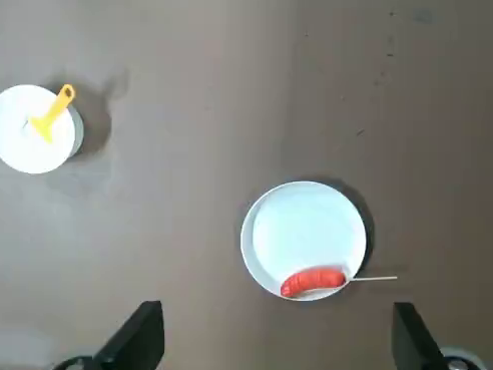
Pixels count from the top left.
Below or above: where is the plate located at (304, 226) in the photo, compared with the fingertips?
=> above
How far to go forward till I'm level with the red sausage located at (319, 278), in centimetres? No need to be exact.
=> 40 cm
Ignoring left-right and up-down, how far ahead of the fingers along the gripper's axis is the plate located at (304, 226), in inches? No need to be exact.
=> 16 in
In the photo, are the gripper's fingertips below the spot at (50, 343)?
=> no
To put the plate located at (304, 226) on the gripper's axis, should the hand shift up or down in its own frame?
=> down
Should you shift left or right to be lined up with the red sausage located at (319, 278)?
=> right
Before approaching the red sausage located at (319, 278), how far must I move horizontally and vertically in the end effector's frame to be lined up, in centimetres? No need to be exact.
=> right 3 cm, then down 15 cm
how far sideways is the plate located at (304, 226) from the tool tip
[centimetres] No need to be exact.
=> right 1 cm
